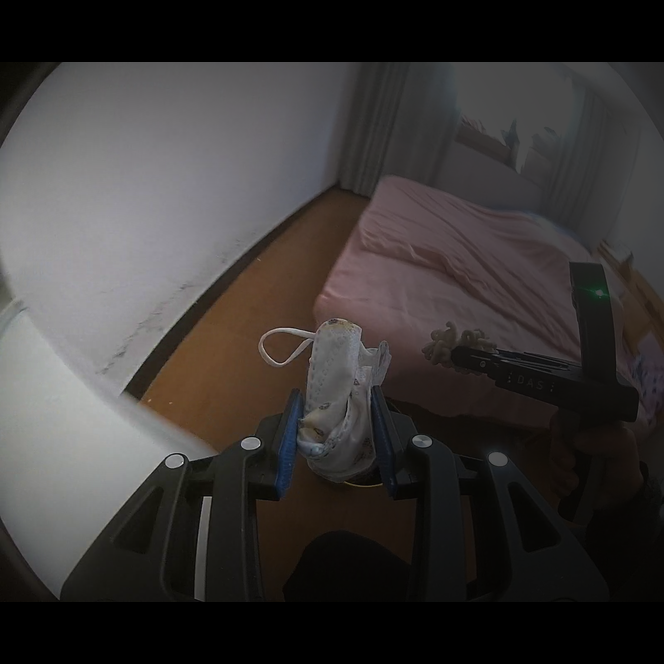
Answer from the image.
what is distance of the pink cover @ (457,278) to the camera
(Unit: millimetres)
About 808 mm from the camera.
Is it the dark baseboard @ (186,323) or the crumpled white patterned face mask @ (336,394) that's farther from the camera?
The farther one is the dark baseboard.
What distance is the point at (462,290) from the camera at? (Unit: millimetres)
771 mm.
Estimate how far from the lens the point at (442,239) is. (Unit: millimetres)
1057 mm from the camera.
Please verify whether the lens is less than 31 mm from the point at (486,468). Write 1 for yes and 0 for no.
0
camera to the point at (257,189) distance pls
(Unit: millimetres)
It's 1115 mm away.
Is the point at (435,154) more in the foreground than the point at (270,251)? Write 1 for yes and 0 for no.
0
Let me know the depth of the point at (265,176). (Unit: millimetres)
Depth: 1125 mm.
